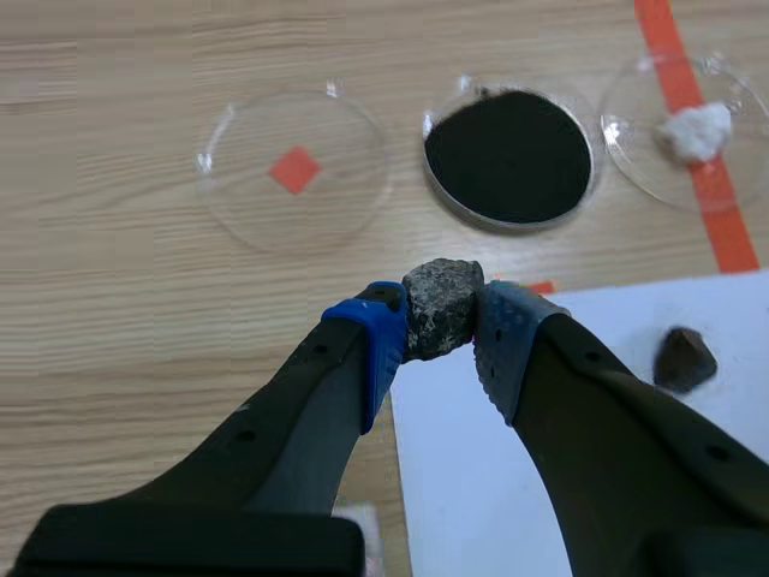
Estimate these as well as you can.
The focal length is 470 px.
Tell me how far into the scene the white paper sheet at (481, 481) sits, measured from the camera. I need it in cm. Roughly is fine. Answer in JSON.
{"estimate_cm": 19}
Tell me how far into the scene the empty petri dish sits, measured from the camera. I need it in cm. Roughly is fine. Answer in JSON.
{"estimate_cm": 23}
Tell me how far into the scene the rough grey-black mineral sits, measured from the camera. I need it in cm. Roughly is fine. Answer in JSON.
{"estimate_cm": 14}
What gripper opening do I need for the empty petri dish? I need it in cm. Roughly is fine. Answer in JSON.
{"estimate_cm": 9}
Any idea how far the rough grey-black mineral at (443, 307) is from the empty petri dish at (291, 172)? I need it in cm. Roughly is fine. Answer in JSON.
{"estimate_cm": 12}
